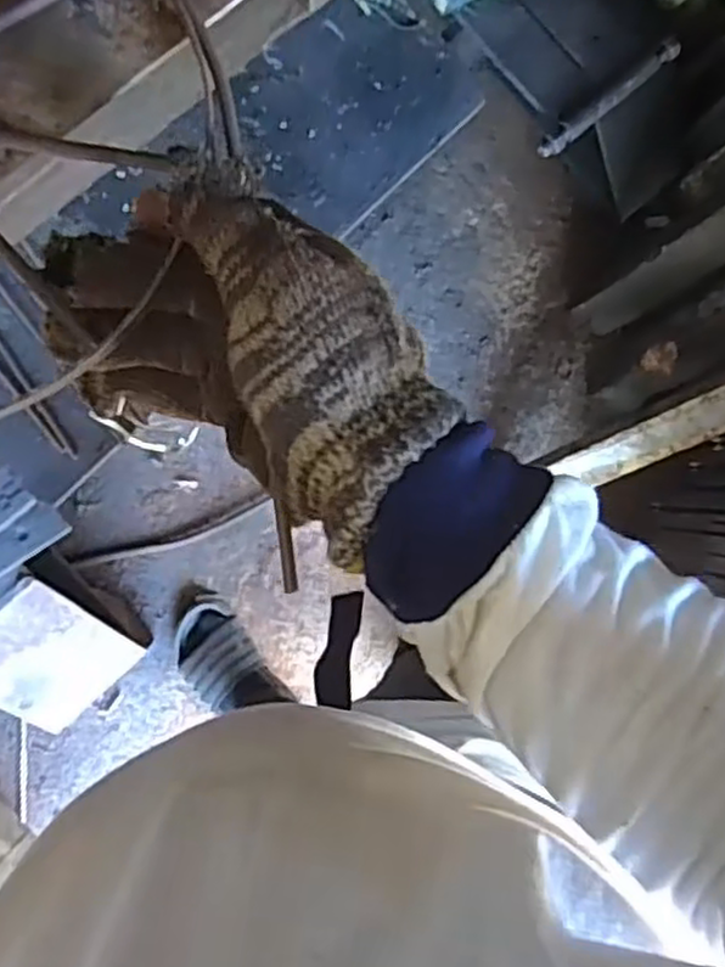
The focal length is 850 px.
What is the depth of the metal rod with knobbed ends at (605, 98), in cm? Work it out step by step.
Opposite edges: (539, 155), (679, 44)
True size ≈ 20.0 cm
Size in the image = √((679 - 539)² + (155 - 44)²) = 179 px
Depth = focal length × true size / size in the image = 850 × 20.0 / 179 = 95.0 cm
